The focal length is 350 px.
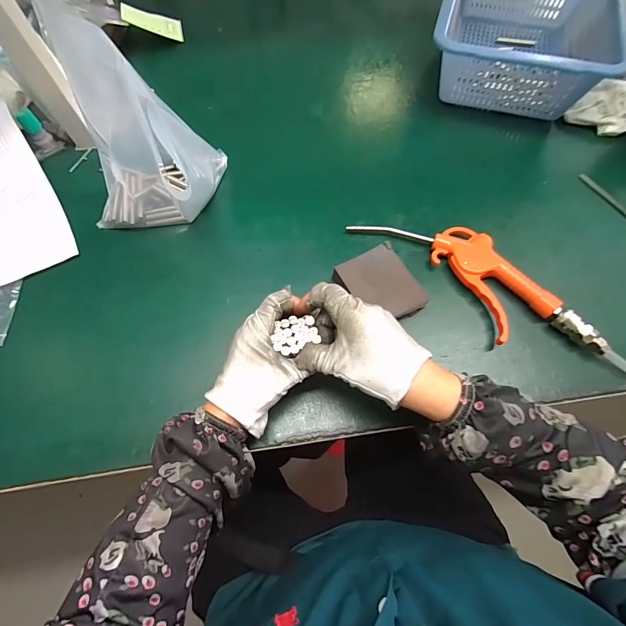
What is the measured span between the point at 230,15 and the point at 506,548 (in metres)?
1.024

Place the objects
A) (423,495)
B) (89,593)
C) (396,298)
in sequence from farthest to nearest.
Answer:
(423,495), (396,298), (89,593)

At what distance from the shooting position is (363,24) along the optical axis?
62.0cm

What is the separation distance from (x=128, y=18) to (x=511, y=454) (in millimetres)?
802

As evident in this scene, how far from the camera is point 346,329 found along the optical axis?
0.281 m

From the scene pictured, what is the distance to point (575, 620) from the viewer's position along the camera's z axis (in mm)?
204

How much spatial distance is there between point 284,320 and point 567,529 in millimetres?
266

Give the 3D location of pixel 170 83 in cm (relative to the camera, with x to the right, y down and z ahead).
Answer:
(-22.8, -36.7, 53.0)

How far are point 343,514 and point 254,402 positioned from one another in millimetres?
306

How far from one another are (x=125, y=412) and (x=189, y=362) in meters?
0.079

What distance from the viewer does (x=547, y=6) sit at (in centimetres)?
55.7

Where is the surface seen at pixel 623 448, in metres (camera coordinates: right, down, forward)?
(0.220, 0.096, 0.264)

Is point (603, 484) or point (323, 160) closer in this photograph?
point (603, 484)

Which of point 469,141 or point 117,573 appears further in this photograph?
point 469,141

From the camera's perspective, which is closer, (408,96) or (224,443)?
(224,443)

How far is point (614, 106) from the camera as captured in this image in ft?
1.593

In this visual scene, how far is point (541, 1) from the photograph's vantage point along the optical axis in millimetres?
556

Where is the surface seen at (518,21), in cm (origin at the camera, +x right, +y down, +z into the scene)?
(34.6, -49.4, 57.9)

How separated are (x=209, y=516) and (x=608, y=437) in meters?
0.307

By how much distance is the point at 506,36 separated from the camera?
0.590 meters

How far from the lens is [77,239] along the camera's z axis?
0.419 m

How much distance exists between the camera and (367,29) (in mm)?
607

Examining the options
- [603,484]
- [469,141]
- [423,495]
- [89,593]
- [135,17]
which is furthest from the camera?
[135,17]
